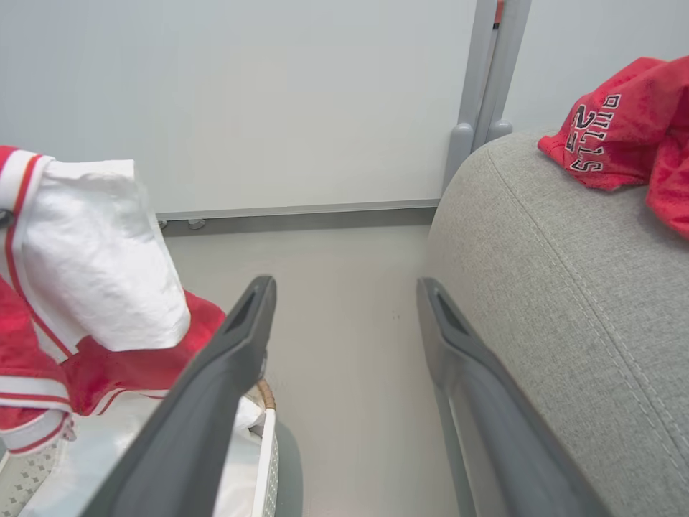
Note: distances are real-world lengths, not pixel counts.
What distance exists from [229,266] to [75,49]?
1.524 ft

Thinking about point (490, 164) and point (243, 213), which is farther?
point (243, 213)

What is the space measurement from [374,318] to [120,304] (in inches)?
19.08

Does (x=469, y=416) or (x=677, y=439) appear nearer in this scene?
(x=469, y=416)

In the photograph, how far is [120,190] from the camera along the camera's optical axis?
0.218 metres

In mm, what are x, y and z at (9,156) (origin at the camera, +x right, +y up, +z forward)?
(-196, 60, 197)

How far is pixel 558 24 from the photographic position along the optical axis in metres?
0.579

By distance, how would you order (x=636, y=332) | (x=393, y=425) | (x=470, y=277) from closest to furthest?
(x=636, y=332)
(x=470, y=277)
(x=393, y=425)

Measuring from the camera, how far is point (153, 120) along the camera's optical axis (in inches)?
26.29

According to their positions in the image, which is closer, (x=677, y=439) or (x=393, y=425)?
(x=677, y=439)

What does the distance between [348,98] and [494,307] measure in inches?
19.58

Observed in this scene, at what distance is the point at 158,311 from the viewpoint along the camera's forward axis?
0.792 ft

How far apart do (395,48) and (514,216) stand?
426mm

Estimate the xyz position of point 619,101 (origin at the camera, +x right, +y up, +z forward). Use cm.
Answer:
(19.3, 11.0, 25.1)

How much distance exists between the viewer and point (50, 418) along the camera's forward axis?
0.712ft

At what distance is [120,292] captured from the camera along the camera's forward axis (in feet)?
0.747

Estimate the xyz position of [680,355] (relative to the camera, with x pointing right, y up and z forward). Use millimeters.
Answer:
(180, -52, 181)

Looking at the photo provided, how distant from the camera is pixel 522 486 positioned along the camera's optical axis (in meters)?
0.052

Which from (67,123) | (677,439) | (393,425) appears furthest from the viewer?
(67,123)

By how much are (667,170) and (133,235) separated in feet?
1.186

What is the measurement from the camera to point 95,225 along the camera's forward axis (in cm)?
21.8

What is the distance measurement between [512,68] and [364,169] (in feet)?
1.007

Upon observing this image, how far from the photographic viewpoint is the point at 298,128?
68.4cm
